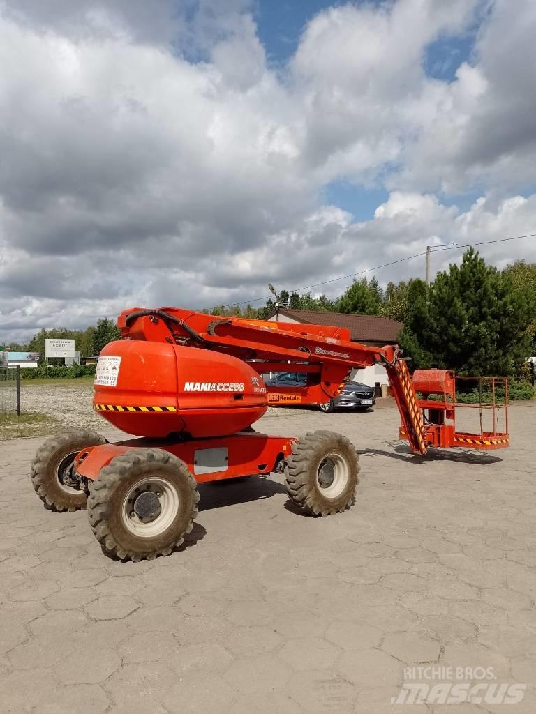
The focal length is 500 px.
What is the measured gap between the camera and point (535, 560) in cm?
459

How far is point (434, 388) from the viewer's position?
9.19 m

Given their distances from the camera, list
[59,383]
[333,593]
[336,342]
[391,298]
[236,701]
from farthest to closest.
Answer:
[391,298]
[59,383]
[336,342]
[333,593]
[236,701]

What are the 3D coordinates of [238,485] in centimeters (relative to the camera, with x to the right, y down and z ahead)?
(-44, 192, 750)

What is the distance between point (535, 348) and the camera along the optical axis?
93.0 ft

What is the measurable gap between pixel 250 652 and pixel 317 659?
0.42 m

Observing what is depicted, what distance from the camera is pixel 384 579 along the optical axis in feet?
13.8

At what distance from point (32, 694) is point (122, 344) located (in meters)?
3.28

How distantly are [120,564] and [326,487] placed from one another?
2631 mm

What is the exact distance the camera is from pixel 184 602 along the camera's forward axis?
384 cm

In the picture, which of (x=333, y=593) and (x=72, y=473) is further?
(x=72, y=473)

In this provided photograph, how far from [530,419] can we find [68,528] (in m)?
14.5

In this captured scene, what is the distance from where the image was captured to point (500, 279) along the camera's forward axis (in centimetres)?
2067

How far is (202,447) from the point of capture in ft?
18.6

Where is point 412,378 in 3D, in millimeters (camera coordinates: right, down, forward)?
(2852, 419, 9922)

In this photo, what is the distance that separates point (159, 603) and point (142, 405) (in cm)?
190

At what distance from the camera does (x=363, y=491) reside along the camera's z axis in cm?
713

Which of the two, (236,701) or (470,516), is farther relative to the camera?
(470,516)

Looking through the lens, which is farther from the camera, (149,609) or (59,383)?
(59,383)

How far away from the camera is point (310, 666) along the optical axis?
3.01m

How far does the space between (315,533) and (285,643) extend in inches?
84.6

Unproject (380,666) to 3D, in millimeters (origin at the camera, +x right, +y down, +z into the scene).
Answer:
(672, 1846, 3004)

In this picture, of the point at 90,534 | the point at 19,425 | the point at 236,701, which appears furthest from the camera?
the point at 19,425
